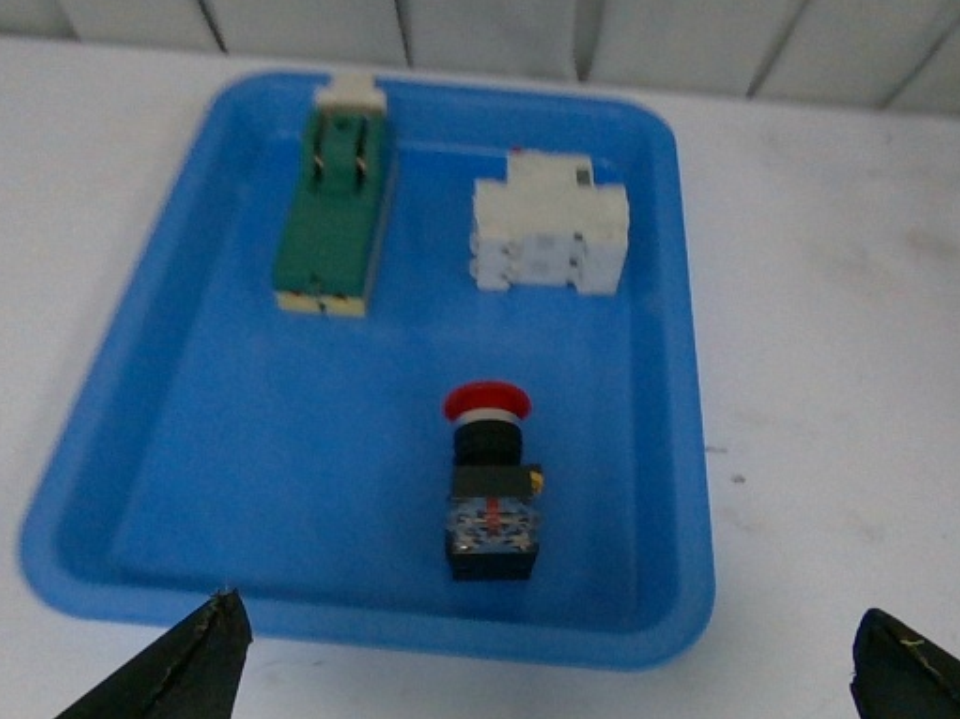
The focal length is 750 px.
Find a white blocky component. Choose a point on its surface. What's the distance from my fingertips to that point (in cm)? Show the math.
Where the fingertips would meet: at (536, 602), depth ≈ 10.2 cm
White blocky component: at (549, 224), depth ≈ 37.5 cm
Ahead = object depth - fingertip depth = 37.5 - 10.2 = 27.3 cm
Right of the fingertips ≈ 3.1 cm
Down from the fingertips ≈ -13.2 cm
Distance = √(ahead² + right² + down²) = √(27.3² + 3.1² + (-13.2)²) = 30.5 cm
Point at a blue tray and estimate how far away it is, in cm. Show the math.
Position in the image: (228, 453)
Opposite edges: (107, 333), (698, 391)
Size in the image = √((698 - 107)² + (391 - 333)²) = 594 px
Actual size ≈ 26.0 cm
Depth = focal length × actual size / size in the image = 750 × 26.0 / 594 = 32.8 cm
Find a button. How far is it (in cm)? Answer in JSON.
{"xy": [491, 481], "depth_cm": 29.8}
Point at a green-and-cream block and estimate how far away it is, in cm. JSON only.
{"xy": [329, 199], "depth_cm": 38.8}
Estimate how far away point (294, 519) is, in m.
0.325
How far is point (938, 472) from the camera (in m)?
0.350
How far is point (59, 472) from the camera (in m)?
0.290
